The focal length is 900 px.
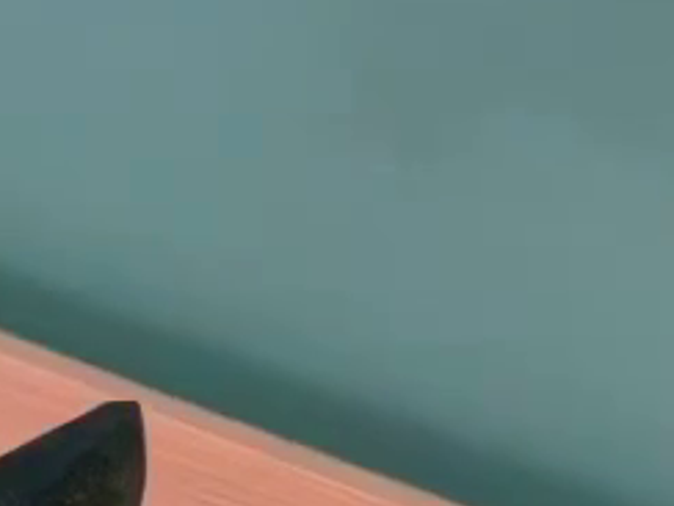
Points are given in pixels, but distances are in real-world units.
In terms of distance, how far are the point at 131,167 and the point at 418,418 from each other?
0.420 feet

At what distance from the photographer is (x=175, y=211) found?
0.309 metres

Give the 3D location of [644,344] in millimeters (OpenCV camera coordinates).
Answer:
(96, 28, 275)

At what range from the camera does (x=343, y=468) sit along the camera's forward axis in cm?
26.8

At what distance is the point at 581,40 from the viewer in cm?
25.7

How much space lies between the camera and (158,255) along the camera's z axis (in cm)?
31.5

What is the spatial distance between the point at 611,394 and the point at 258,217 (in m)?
0.128

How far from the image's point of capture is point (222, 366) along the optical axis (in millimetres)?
319

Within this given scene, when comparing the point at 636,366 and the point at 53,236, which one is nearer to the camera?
the point at 636,366

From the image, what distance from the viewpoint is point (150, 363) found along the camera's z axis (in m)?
0.327

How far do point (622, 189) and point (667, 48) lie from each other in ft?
0.136

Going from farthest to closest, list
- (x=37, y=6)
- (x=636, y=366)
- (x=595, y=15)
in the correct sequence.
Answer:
(x=37, y=6) → (x=636, y=366) → (x=595, y=15)

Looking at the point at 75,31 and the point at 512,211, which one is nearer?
the point at 512,211

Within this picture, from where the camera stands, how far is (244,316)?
31.2 centimetres

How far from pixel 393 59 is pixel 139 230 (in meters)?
0.106

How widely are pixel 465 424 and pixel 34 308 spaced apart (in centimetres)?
16.1

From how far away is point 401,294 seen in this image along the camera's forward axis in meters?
0.294

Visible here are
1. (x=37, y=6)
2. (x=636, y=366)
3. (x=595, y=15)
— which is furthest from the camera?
(x=37, y=6)

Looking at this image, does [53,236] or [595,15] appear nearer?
[595,15]

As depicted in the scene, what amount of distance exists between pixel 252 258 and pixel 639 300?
0.125 metres

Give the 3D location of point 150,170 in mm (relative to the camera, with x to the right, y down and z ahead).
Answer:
(-61, -27, 307)

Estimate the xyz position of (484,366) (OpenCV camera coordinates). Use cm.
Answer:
(4.9, 3.7, 29.2)

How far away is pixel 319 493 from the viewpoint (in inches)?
10.44
